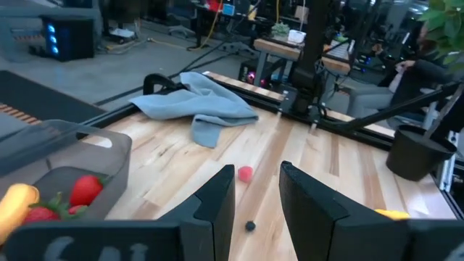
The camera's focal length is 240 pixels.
Is the smooth curved yellow banana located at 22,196 to the left of the parallel jaws?

Yes.

camera fixed. does the red strawberry located at 88,188 move left or right to get centred horizontally?

Right.

